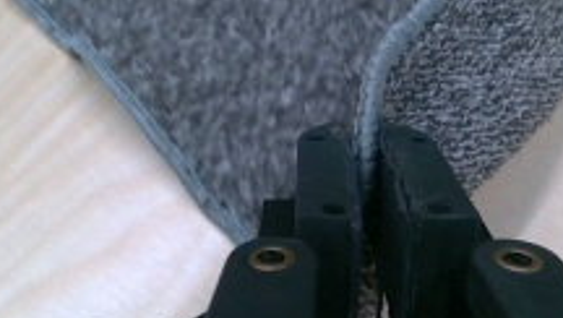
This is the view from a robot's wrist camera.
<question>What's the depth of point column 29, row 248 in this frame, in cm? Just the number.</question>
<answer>16.9</answer>
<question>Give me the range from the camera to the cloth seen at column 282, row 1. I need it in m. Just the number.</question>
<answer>0.189</answer>
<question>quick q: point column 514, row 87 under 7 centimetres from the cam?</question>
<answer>No</answer>
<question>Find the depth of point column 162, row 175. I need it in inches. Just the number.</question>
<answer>6.8</answer>
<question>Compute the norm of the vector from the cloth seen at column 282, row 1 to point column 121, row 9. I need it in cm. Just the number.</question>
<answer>5.8</answer>
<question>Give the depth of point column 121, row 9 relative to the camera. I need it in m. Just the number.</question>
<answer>0.201</answer>
